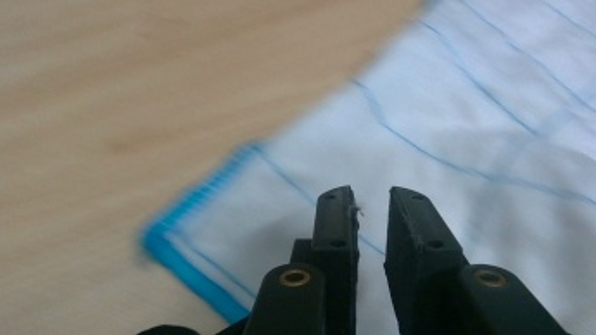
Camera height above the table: 12cm
